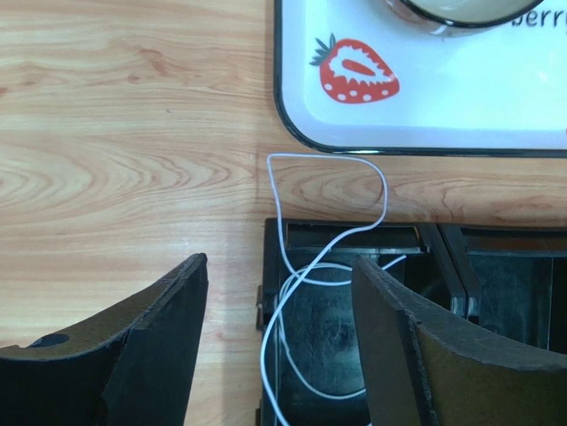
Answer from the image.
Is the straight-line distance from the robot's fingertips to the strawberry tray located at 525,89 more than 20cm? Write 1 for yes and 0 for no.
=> 1
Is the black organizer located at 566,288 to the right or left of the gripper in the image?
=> Right
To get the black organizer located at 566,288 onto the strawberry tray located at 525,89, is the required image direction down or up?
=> Up
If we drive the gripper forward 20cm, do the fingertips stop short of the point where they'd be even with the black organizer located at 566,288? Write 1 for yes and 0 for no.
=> 0
